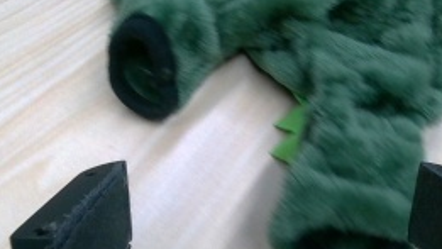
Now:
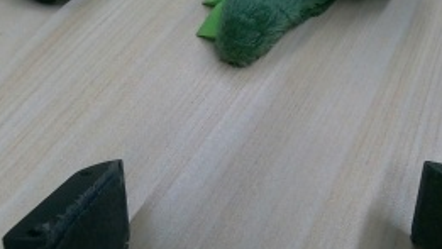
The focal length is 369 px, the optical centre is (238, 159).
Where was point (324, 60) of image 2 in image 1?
hidden
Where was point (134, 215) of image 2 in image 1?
out of view
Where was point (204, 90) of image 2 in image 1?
hidden
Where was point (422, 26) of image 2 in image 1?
out of view
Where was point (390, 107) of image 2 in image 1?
hidden
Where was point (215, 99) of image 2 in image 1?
hidden
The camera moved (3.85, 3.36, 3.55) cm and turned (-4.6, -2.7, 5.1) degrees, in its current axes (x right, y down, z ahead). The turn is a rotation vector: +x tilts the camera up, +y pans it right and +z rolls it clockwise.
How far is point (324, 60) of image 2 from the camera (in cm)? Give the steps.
Same point in image 1: hidden, so can't triangulate
Estimated depth ≈ 13.4 cm
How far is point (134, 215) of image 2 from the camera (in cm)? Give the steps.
Same point in image 1: out of view, so can't triangulate
Estimated depth ≈ 10.7 cm
